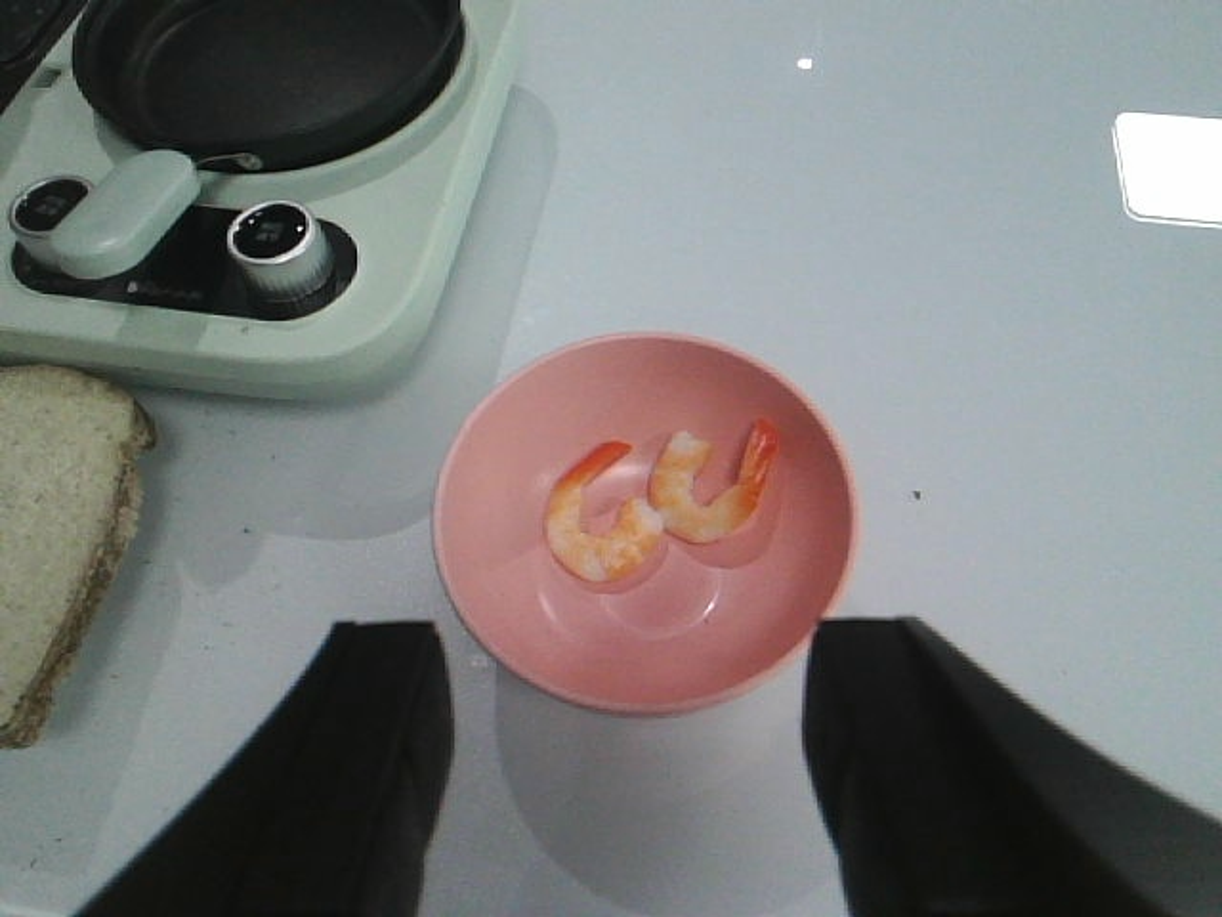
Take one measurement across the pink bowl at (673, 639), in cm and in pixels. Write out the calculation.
Physical span ≈ 13.3 cm
Edges: (434, 524), (854, 524)
Apparent span = 854 − 434 = 420 px
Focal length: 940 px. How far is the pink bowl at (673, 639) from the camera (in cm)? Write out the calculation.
Depth = focal length × physical span ÷ apparent span = 940 × 13.3 ÷ 420 = 29.8 cm
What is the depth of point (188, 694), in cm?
33.2
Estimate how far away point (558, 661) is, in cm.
30.8
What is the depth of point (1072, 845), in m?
0.07
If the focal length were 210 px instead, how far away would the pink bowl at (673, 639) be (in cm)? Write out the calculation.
Depth = focal length × physical span ÷ apparent span = 210 × 13.3 ÷ 420 = 6.7 cm
